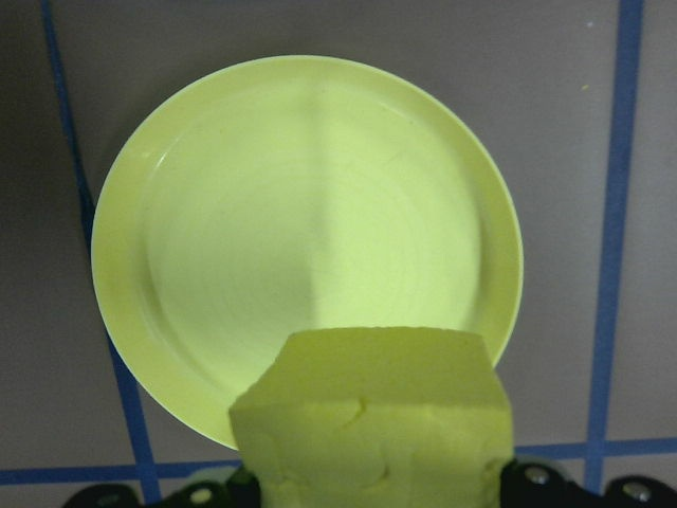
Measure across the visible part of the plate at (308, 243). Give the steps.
Real size ≈ 19.7 cm
Edge pixels: (98, 300), (498, 171)
Apparent size = sqrt((498 - 98)^2 + (300 - 171)^2) = 420 px
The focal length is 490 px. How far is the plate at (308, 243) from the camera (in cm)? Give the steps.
Distance from the camera = focal length * real size / apparent size = 490 * 19.7 / 420 = 23.0 cm
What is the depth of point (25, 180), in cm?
23.1
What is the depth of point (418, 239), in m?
0.24
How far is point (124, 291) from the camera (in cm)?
23.8
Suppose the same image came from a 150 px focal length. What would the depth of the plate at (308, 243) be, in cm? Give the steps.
Distance from the camera = focal length * real size / apparent size = 150 * 19.7 / 420 = 7.0 cm
